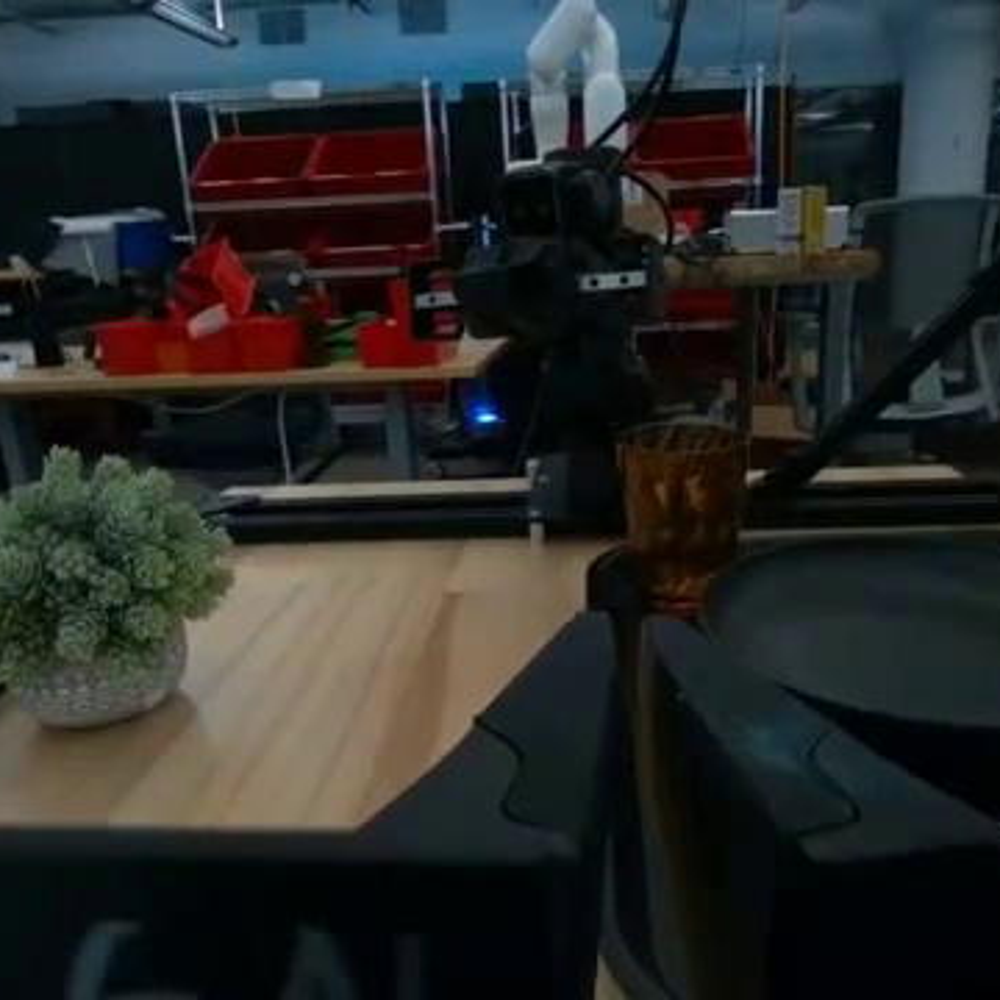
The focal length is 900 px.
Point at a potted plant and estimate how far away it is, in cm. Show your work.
Pixel: (81, 570)
Edges: (18, 694), (132, 472)
Size in the image = √((132 - 18)² + (694 - 472)²) = 250 px
Physical size ≈ 12.7 cm
Distance from the camera = focal length × physical size / size in the image = 900 × 12.7 / 250 = 45.7 cm
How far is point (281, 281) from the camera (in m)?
2.282
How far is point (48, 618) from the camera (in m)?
0.447
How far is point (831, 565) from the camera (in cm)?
59.8
